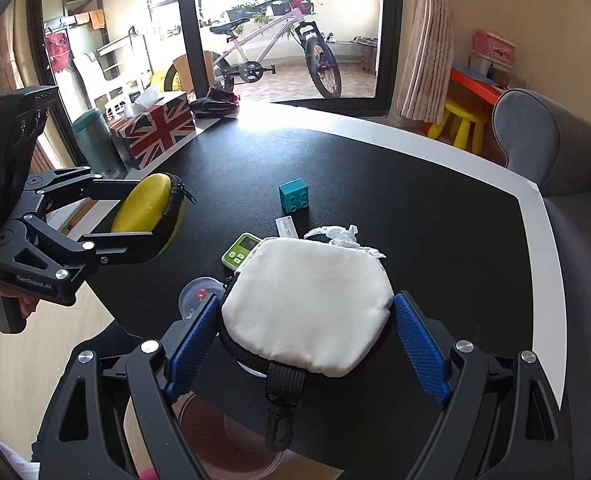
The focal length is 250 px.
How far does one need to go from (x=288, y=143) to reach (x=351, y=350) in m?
0.389

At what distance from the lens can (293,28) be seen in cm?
117.2

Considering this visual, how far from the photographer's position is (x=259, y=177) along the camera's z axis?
36.2 centimetres

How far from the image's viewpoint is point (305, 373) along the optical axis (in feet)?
0.303

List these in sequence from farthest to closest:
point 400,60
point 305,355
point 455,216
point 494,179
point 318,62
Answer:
point 318,62
point 400,60
point 494,179
point 455,216
point 305,355

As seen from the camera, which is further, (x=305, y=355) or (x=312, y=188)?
(x=312, y=188)

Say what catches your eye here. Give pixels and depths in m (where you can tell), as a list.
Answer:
- clear plastic lid (196, 295)
- green can (95, 138)
- green timer (241, 250)
- pink translucent bin (233, 451)
- Union Jack tissue box (156, 128): 0.400 m
- white zip pouch (306, 305): 0.113 m

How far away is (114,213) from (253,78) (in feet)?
4.582

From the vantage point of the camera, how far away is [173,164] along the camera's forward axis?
410mm

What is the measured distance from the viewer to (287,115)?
0.497m

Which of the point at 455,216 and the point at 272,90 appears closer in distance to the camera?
the point at 455,216

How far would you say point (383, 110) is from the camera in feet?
4.433

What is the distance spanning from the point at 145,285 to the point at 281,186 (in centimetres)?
20.4

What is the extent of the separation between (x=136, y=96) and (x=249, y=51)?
173.8 centimetres

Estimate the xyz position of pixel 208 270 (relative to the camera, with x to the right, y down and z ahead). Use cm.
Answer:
(-9.7, 3.4, 26.7)

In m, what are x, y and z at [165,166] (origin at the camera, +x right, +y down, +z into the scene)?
(-0.243, -0.133, 0.407)

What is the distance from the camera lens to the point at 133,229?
14.3cm

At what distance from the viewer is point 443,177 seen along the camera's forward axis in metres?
0.343
